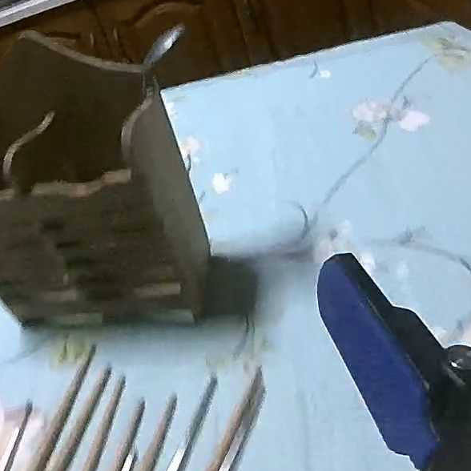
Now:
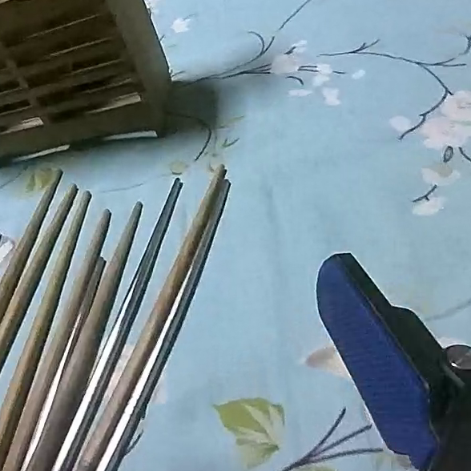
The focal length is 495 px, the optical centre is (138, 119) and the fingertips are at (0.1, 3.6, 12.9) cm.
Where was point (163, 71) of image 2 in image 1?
[202, 248]
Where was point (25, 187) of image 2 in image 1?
[57, 355]
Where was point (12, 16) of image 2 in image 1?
[54, 207]
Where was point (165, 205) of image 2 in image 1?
[199, 403]
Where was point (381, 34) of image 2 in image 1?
[425, 218]
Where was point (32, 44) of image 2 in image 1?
[72, 229]
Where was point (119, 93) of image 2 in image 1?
[159, 281]
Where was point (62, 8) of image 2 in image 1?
[107, 205]
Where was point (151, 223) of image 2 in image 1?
[185, 420]
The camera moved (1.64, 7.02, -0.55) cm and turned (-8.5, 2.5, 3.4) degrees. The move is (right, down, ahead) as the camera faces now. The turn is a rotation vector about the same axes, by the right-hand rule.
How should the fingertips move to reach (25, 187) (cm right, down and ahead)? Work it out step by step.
In image 1: (57, 355)
Lens distortion: too large to triangulate
Estimated depth ≈ 32.5 cm
Right of the camera ≈ -7.6 cm
Down from the camera ≈ 4.6 cm
From the fingertips = (right, down, depth) − fingertips = (-7.6, 4.6, 32.5) − (0.1, 3.6, 12.9) = (-7.7, 1.0, 19.6) cm
Would the fingertips close on that exact spot? no
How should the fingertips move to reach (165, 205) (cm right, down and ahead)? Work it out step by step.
In image 1: (199, 403)
Lens distortion: too large to triangulate
Estimated depth ≈ 26.4 cm
Right of the camera = (x − centre x) × depth ÷ focal length = (165 − 138) × 26.4 ÷ 495 = 1.4 cm
Down from the camera = (y − centre y) × depth ÷ focal length = (205 − 119) × 26.4 ÷ 495 = 4.6 cm
From the fingertips = (right, down, depth) − fingertips = (1.4, 4.6, 26.4) − (0.1, 3.6, 12.9) = (1.3, 1.0, 13.5) cm
Would the fingertips close on that exact spot? no
